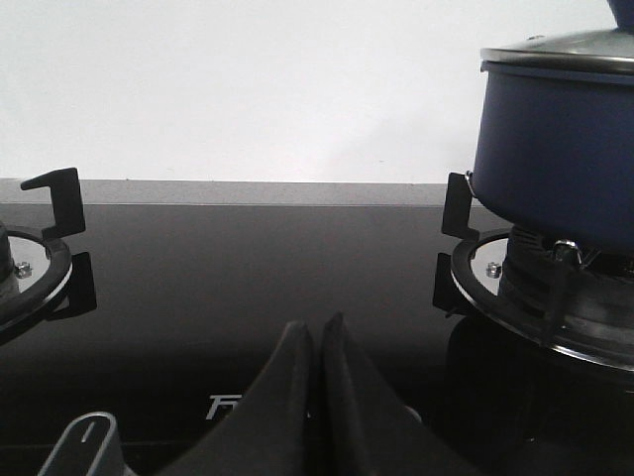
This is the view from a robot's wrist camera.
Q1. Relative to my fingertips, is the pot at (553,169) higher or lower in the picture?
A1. In the picture, the pot at (553,169) appears higher than the fingertips.

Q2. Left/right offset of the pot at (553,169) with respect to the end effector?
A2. Something like 12.0 cm to the right.

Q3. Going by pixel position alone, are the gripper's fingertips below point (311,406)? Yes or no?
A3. No.

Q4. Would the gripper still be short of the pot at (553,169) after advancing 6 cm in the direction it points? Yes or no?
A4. Yes.

